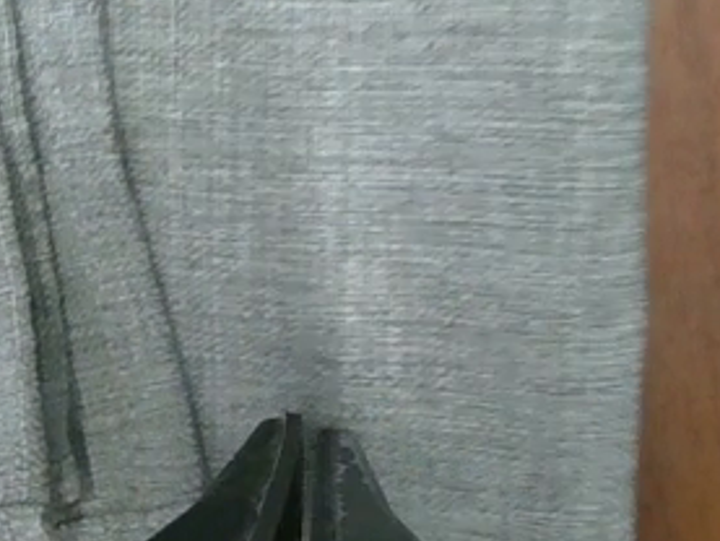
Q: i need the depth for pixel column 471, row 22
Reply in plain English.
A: Measured from the camera, pixel column 471, row 22 is 5.6 inches away.
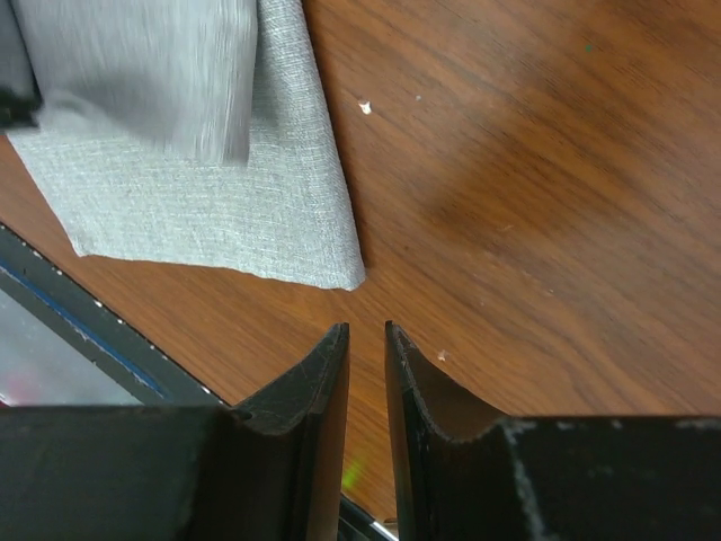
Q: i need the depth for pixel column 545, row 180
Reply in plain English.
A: Measured from the camera, pixel column 545, row 180 is 5.8 inches away.
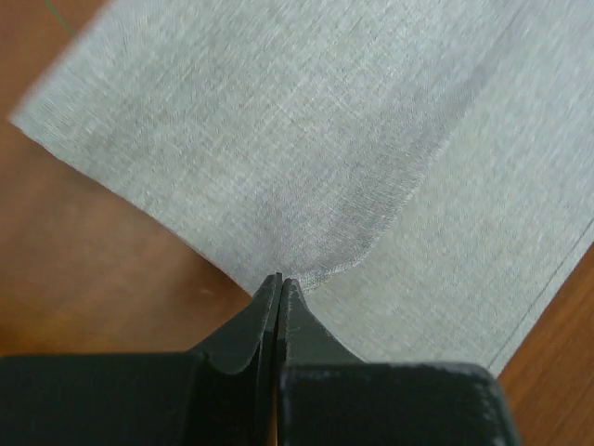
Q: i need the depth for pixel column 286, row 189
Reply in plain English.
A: Measured from the camera, pixel column 286, row 189 is 8.0 inches away.
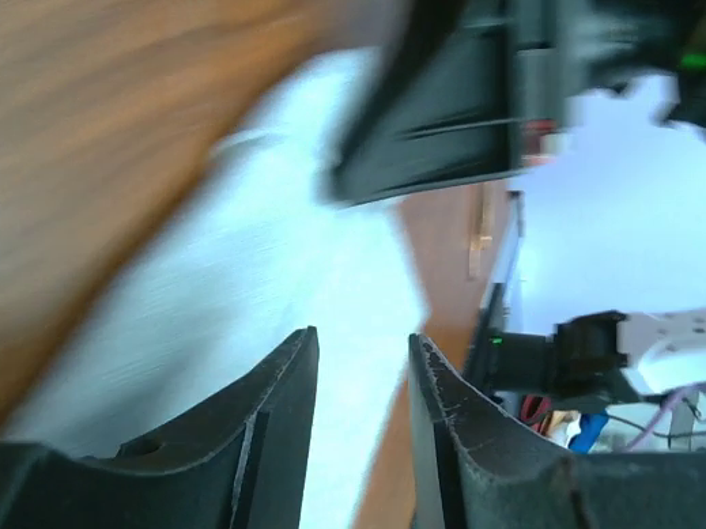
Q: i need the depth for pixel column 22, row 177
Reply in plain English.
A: Measured from the camera, pixel column 22, row 177 is 4.5 inches away.
